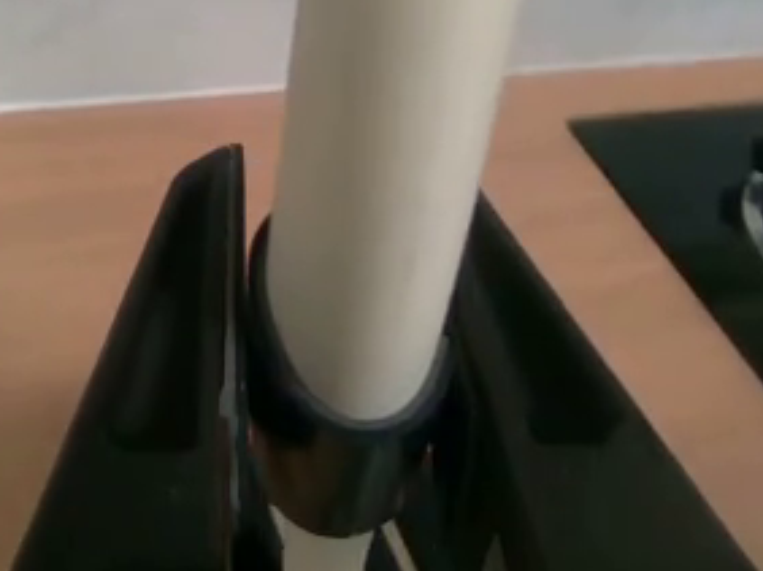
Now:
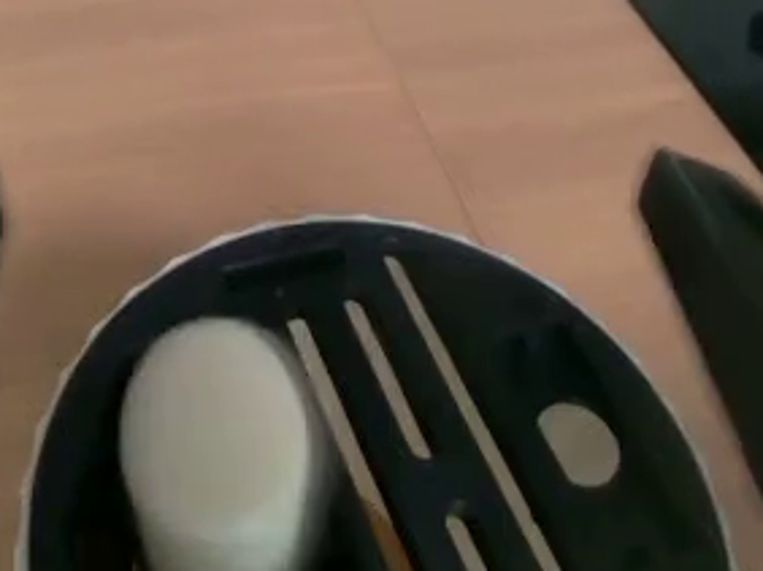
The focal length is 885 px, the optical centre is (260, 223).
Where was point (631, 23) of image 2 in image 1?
[609, 200]
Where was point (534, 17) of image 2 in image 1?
[521, 195]
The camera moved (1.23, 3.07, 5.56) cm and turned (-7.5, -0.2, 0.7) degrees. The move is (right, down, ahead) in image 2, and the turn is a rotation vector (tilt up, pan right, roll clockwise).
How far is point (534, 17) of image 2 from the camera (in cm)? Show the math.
Match in image 1: (521, 195)
Lens distortion: small
Corrected for the turn = (521, 195) rotated by (7.5, 0.2, -0.7) degrees = (527, 75)
Disparity in y = 75 - 17 = 58 px
Pixels from centre = 75 - 223 = -148 px
Depth = (focal length × move down - pixels from centre × move ahead) / disparity = (885 × 3.07 - (-148) × 5.56) / 58 = (2716.95 - (-822.88)) / 58 = 3539.83 / 58 = 61.0 cm
